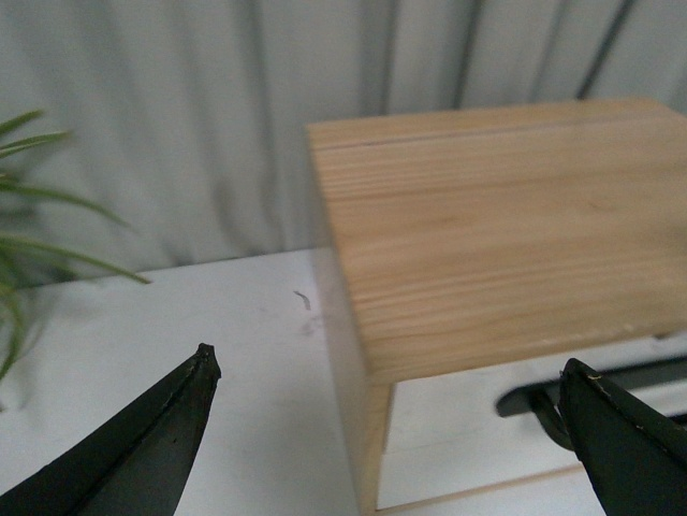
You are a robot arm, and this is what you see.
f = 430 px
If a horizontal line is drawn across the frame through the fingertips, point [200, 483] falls below it.
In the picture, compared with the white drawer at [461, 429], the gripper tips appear higher.
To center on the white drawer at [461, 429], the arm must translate right.
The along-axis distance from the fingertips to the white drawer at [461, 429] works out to 0.090 meters.
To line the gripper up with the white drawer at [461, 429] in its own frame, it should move 0.060 meters to the right and 0.138 meters down.
